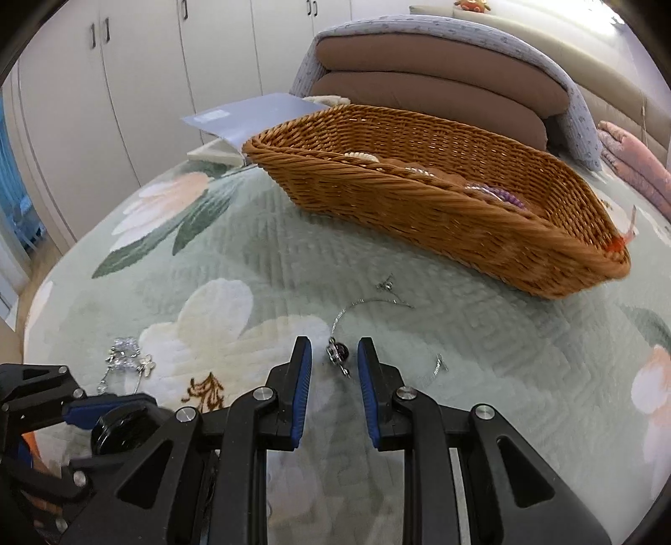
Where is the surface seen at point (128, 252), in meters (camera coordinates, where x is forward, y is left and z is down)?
(0.201, 0.211, -0.028)

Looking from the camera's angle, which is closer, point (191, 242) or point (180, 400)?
point (180, 400)

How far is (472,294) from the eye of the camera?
0.475 feet

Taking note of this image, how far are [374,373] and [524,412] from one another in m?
0.090

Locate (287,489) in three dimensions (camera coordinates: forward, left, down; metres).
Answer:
(0.082, 0.020, 0.091)

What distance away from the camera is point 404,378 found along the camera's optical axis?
0.115 metres

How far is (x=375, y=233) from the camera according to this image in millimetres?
187

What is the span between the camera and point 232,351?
129 mm

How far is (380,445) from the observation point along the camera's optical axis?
6.6 cm

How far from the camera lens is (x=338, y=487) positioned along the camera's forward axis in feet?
0.272

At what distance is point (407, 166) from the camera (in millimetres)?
248

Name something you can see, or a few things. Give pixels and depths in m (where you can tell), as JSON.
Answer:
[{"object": "thin wire necklace", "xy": [369, 302]}, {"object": "bedspread", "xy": [260, 260], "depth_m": 0.176}, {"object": "dark bead pendant", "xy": [341, 352], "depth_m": 0.122}, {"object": "wicker basket", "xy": [440, 210], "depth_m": 0.123}]

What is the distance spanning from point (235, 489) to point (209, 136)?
4.253 feet

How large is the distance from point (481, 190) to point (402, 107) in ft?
1.526

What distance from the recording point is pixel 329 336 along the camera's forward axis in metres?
0.134

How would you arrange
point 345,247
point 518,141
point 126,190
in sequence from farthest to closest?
point 126,190 → point 518,141 → point 345,247

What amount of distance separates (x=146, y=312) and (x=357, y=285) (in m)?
0.150

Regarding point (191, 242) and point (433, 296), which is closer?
point (433, 296)
